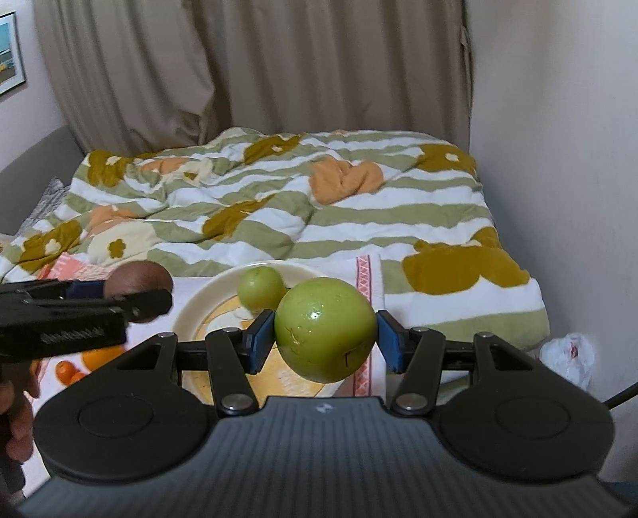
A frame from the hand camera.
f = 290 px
- From the camera's viewpoint, is the plate at 191,307 closer in than the spot at pixel 225,62? (yes/no)
- yes
- I need to know: is the spot at pixel 251,287 nearer the camera than the large green apple is? (yes/no)
- no
- Give a pixel on a curtain, and its distance along the optical axis in inches.
- 259,67, 45.2 in
- Estimate the camera's range to the spot at pixel 128,60. Reply in plain English.
- From the lens, the spot at pixel 128,60 is about 38.7 in away.
